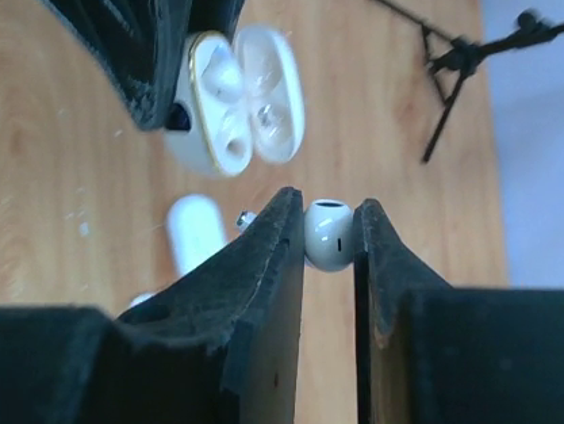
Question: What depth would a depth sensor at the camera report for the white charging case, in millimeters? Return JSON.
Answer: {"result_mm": 205}

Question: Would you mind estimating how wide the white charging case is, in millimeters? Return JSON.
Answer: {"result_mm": 42}

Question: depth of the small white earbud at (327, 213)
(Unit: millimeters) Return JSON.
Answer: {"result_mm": 143}

